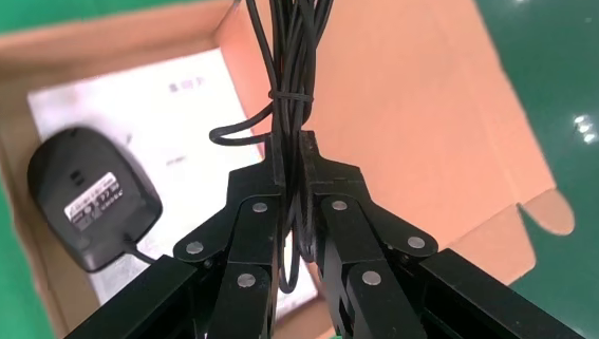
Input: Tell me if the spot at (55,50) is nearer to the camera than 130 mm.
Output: No.
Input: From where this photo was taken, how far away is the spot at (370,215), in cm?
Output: 11.4 cm.
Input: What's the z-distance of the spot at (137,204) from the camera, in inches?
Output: 11.6 in.
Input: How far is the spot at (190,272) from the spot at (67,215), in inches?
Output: 8.5 in.
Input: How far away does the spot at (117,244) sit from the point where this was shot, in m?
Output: 0.284 m.
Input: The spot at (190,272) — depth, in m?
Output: 0.094 m.
